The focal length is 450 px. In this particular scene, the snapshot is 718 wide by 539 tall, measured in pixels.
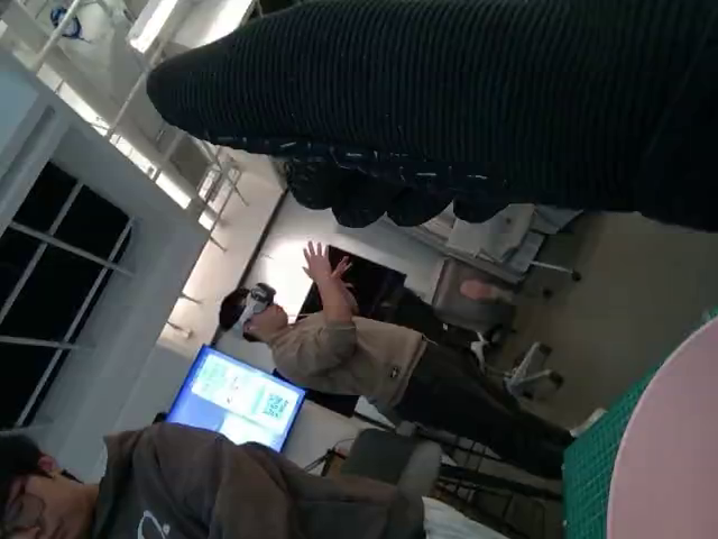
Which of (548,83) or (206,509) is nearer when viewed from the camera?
(548,83)

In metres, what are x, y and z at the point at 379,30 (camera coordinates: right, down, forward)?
(0.003, -0.037, 0.071)

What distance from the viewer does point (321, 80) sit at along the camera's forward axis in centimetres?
7.5

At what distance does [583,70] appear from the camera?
0.199 ft

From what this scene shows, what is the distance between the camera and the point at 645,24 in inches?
2.24

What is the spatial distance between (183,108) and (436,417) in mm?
1464

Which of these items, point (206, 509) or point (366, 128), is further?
point (206, 509)

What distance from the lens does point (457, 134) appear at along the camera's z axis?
70 millimetres

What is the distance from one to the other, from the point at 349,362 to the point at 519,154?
4.589 ft

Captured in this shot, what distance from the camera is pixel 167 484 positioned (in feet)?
2.135

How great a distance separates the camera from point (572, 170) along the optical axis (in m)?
0.065

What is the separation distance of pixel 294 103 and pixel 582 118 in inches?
1.80

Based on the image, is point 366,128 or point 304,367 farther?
point 304,367

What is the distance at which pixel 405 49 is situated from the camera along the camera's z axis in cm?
6.9

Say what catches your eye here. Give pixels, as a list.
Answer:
- screen [240, 398]

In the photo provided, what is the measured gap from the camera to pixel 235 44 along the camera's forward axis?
0.268 ft

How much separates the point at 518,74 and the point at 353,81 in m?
0.025

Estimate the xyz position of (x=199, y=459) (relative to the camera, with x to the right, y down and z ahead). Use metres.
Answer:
(-0.233, 0.282, 0.661)
